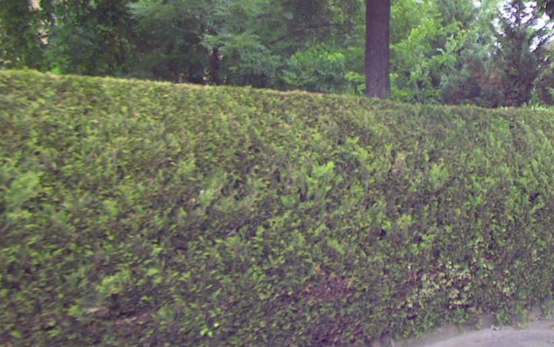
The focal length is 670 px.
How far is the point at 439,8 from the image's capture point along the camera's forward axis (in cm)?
979

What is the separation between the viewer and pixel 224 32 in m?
9.44

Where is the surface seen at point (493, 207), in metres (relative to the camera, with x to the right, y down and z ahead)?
(1.53, 0.24, 4.55)

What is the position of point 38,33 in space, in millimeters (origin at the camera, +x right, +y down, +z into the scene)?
(-3390, -1969, 10481)

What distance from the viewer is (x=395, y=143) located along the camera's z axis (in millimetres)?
4081

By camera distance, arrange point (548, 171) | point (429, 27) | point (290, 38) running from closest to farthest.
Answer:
point (548, 171) < point (429, 27) < point (290, 38)

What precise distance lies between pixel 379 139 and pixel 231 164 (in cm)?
100

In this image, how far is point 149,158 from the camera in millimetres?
3289

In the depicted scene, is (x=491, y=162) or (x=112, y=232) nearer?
(x=112, y=232)

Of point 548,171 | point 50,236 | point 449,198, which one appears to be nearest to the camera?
point 50,236

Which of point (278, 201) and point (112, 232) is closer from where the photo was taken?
point (112, 232)

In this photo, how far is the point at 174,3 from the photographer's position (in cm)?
913

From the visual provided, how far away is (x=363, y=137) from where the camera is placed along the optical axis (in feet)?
13.0

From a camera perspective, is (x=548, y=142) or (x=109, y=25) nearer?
(x=548, y=142)

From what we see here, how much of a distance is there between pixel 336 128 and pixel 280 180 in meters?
0.50

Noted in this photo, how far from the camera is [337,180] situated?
3.84 metres

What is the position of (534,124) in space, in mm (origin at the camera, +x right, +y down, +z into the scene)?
(1965, -356, 4874)

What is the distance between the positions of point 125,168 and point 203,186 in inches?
15.0

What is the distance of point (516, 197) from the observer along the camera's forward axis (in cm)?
465

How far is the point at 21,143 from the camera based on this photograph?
3.06 metres

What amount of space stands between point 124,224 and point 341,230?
48.0 inches

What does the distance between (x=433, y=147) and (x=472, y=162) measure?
1.15 feet

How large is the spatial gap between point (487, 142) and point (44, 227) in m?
2.88
